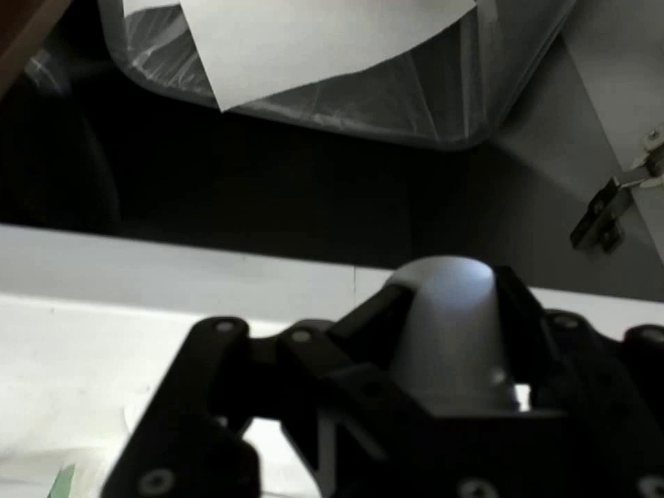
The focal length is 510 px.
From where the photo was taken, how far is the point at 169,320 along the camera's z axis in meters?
0.230

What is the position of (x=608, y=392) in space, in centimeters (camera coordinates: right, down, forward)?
(5.1, 2.7, 9.3)

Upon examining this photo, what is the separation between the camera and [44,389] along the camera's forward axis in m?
0.293

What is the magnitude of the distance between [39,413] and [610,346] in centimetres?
33.5

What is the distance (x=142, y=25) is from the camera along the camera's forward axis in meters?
0.477

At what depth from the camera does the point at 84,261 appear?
0.235m

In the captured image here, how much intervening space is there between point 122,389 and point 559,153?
432mm

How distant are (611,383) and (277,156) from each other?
40.83 inches

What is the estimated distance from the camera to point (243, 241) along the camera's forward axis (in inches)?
38.60

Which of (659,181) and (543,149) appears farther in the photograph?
(543,149)

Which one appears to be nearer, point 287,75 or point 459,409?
point 459,409

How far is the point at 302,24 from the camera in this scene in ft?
1.656

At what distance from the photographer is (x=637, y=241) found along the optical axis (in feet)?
1.216

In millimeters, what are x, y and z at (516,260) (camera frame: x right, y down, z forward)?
(212, 13, 576)

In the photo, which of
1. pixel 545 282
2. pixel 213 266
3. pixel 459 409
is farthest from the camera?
pixel 545 282

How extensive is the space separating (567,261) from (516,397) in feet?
1.240

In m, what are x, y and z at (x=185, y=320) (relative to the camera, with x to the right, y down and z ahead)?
(-0.066, 0.032, 0.230)

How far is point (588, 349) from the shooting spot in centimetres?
11.2

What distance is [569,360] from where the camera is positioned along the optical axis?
0.357ft

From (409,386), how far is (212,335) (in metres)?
0.051

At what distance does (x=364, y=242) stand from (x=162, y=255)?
83.1 centimetres

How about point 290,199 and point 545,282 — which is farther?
point 290,199

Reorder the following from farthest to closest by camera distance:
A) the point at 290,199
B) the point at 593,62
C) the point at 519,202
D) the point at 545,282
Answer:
the point at 290,199
the point at 519,202
the point at 545,282
the point at 593,62
